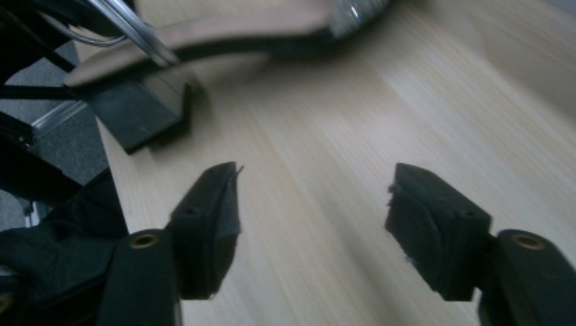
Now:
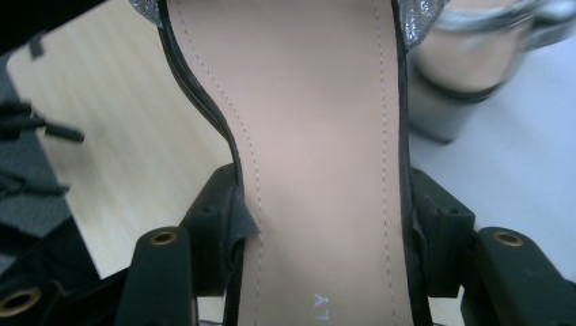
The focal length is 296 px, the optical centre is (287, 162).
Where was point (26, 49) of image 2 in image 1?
out of view
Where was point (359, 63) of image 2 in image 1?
out of view
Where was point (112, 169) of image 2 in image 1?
hidden
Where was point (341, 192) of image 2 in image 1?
out of view
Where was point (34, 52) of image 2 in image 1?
out of view
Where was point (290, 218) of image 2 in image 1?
out of view
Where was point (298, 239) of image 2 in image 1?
out of view
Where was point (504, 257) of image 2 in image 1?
on the gripper
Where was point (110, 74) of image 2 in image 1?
out of view
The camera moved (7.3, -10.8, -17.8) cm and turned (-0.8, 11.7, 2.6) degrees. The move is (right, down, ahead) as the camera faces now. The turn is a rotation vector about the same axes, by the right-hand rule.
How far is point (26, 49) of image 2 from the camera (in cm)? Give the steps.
Same point in image 1: out of view, so can't triangulate
Estimated depth: about 48.9 cm
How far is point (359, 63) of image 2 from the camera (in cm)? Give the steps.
Same point in image 1: out of view, so can't triangulate
Estimated depth: about 8.9 cm
